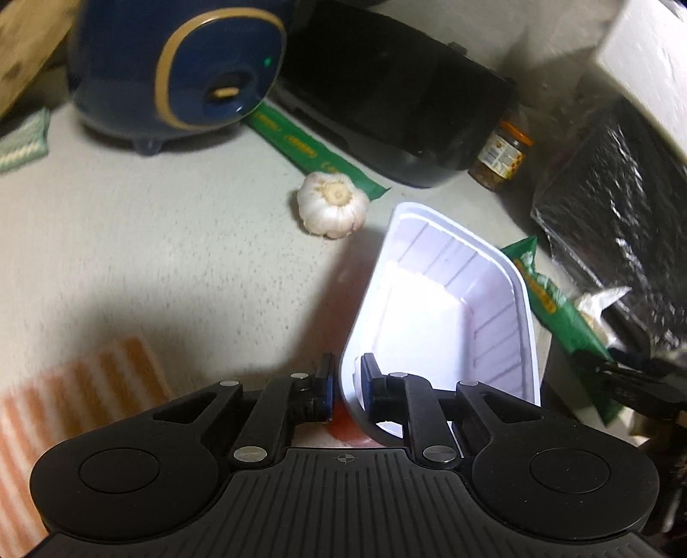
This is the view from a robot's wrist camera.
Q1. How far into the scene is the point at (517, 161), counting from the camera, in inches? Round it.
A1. 17 in.

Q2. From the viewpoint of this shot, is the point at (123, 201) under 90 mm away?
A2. No.

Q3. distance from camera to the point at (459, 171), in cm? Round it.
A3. 37 cm.

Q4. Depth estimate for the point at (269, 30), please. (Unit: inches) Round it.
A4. 7 in.

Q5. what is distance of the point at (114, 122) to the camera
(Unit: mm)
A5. 181 mm.

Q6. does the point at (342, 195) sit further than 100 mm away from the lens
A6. Yes.

